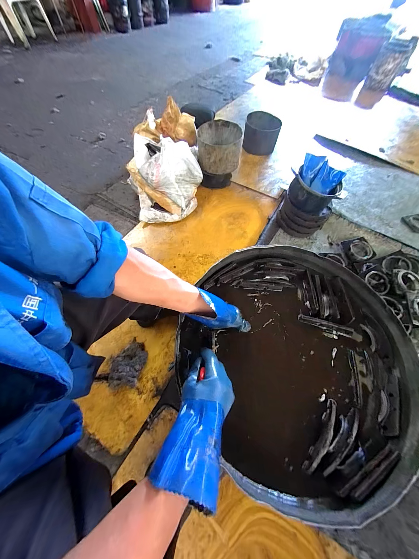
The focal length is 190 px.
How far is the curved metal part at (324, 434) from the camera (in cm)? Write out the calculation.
Opposite edges: (336, 403), (308, 474)
Physical span ≈ 16.9 cm
Span in the image = √((336 − 308)² + (474 − 403)²) = 76 px
Distance from the camera = focal length × physical span / span in the image = 190 × 16.9 / 76 = 42.2 cm
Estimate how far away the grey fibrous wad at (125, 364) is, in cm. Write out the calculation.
Opposite edges: (135, 339), (113, 388)
Physical span ≈ 22.5 cm
Span in the image = √((135 − 113)² + (388 − 339)²) = 54 px
Distance from the camera = focal length × physical span / span in the image = 190 × 22.5 / 54 = 79.2 cm
